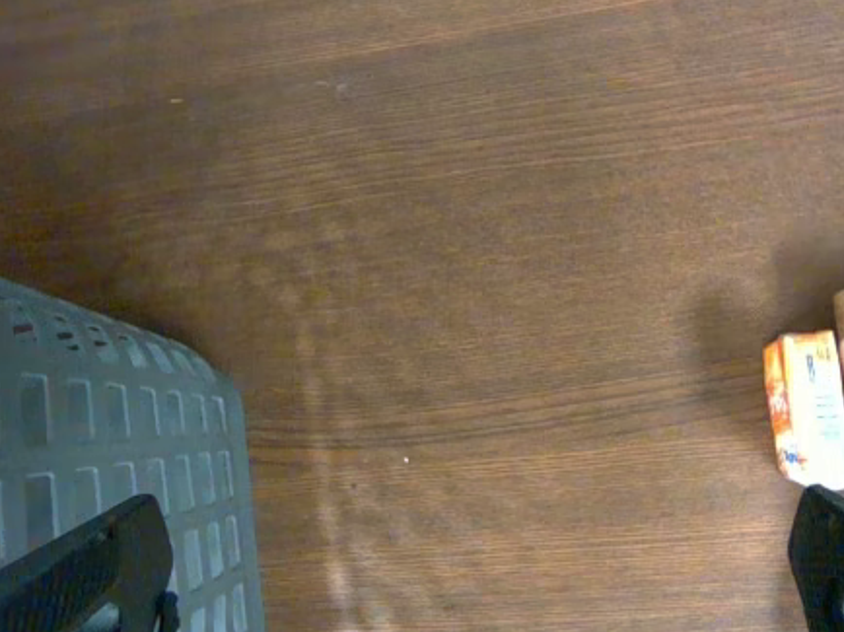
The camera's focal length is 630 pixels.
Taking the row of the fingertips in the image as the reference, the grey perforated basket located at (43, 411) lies above it.
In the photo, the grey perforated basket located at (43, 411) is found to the left of the gripper.
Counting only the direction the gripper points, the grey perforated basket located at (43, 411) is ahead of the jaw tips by 11.5 centimetres.
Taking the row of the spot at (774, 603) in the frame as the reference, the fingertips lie above it.
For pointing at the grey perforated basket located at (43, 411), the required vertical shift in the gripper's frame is down.
